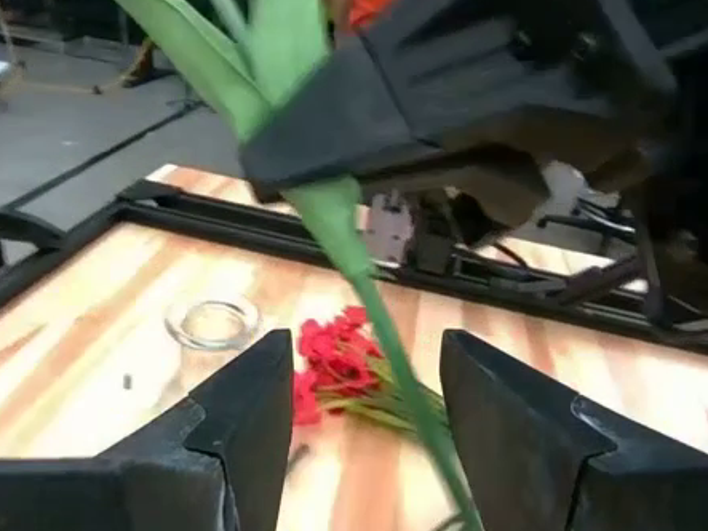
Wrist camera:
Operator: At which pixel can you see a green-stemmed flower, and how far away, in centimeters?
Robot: (x=354, y=247), 11.6 cm
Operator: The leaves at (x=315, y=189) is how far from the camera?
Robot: approximately 11.4 cm
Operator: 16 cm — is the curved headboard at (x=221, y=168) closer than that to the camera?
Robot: curved headboard not found
